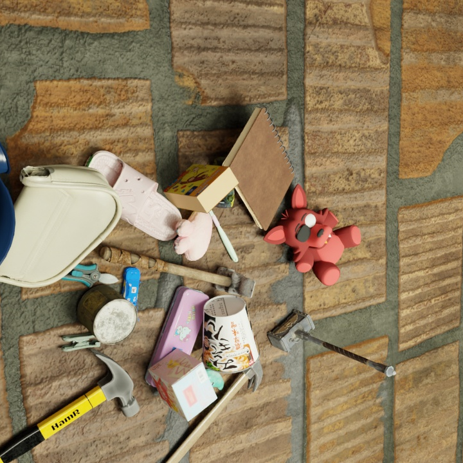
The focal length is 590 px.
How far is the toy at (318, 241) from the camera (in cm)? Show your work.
Endpoints: (269, 229), (338, 280)
Actual size ≈ 19.2 cm
Size in pixels = sqrt((338 - 269)^2 + (280 - 229)^2) = 86 px
Depth = focal length * actual size / size in pixels = 590 * 19.2 / 86 = 131.7 cm
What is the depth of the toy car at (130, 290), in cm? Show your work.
Endpoints: (139, 269), (135, 309)
Actual size ≈ 7.8 cm
Size in pixels = sqrt((139 - 135)^2 + (309 - 269)^2) = 40 px
Depth = focal length * actual size / size in pixels = 590 * 7.8 / 40 = 115.0 cm
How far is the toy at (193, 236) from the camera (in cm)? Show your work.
Endpoints: (193, 211), (193, 261)
Actual size ≈ 9.9 cm
Size in pixels = 261 - 211 = 50 px
Depth = focal length * actual size / size in pixels = 590 * 9.9 / 50 = 116.8 cm
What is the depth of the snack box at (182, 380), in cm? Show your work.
Endpoints: (164, 357), (204, 409)
Actual size ≈ 13.0 cm
Size in pixels = sqrt((204 - 164)^2 + (409 - 357)^2) = 66 px
Depth = focal length * actual size / size in pixels = 590 * 13.0 / 66 = 116.2 cm
